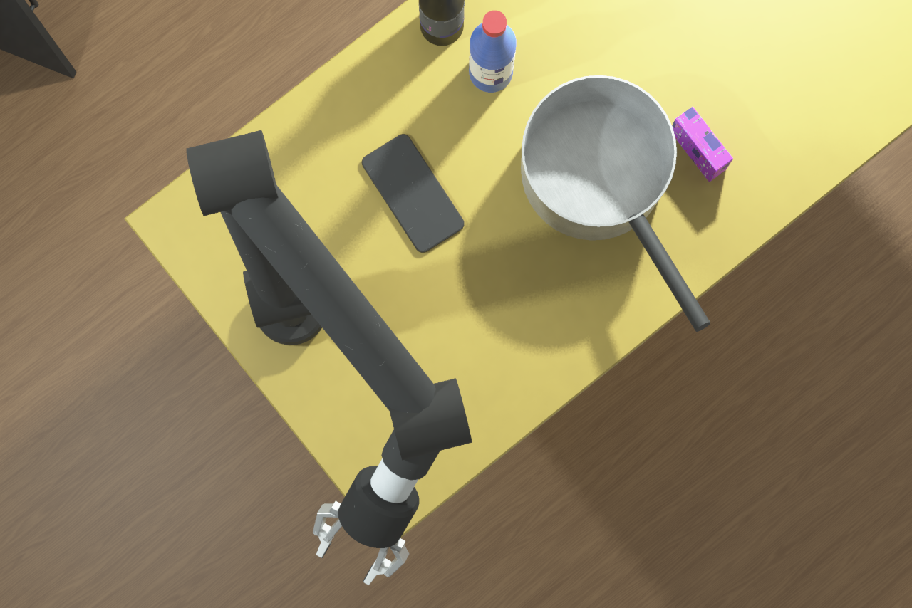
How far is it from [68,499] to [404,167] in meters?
1.177

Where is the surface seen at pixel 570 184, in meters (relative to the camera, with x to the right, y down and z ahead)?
(0.154, -0.162, 2.609)

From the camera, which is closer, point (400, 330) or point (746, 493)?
point (400, 330)

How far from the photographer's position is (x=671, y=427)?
3475mm

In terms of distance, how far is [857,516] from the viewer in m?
3.452

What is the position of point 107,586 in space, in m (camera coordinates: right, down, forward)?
(-0.616, 0.501, 3.431)

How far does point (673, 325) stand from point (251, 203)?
1.610 metres

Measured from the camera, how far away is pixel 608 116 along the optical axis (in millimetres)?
2622

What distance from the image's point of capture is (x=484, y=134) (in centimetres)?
262.3

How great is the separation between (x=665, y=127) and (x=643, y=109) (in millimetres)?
54

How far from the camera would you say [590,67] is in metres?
2.637

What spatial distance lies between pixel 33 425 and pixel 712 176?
4.821 feet

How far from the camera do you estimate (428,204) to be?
2.600 metres

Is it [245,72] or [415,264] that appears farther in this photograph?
[245,72]

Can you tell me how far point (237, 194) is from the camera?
2006 millimetres

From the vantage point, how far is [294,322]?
252.2 centimetres

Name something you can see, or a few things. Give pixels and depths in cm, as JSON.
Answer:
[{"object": "bottle", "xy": [491, 53], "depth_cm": 247.2}, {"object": "box", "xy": [701, 144], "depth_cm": 255.0}]

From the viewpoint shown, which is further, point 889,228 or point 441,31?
point 889,228
